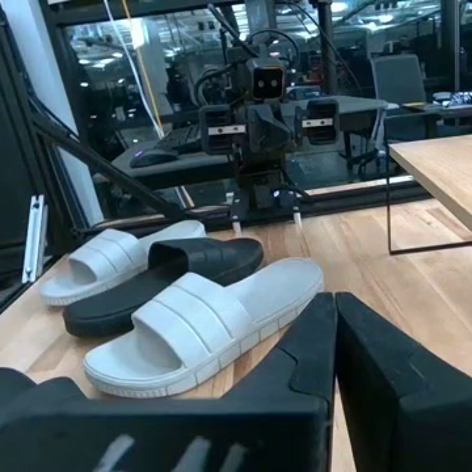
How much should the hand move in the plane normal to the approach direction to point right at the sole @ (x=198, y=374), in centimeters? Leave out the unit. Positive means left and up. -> [+10, -18]
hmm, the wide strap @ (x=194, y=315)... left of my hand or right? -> left
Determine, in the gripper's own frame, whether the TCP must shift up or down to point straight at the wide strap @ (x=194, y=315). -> down
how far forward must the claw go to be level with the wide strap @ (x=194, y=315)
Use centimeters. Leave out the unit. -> 23
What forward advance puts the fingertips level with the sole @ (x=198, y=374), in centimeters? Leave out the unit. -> 20
